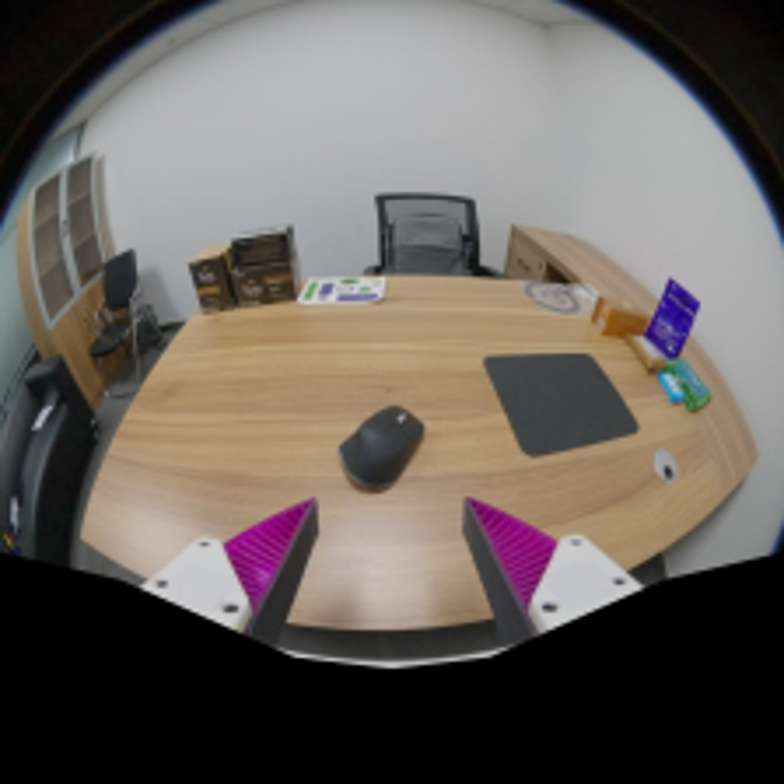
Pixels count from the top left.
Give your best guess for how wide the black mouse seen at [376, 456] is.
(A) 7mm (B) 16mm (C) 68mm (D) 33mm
C
